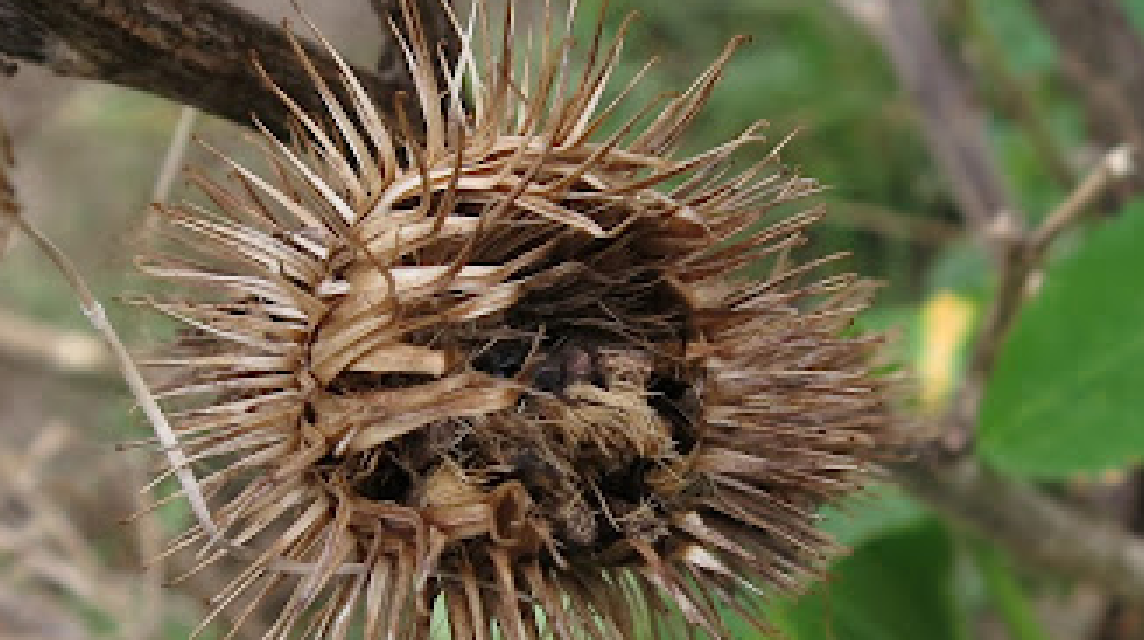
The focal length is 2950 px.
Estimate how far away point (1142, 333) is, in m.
0.187
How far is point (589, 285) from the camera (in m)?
0.147
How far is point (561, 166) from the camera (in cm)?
14.3
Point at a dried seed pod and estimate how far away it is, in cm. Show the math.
Position in the image: (509, 382)
Edge pixels: (194, 466), (858, 285)
Size in the image = √((858 − 194)² + (466 − 285)²) = 688 px
Actual size ≈ 3.4 cm
Depth = focal length × actual size ÷ size in the image = 2950 × 3.4 ÷ 688 = 14.6 cm
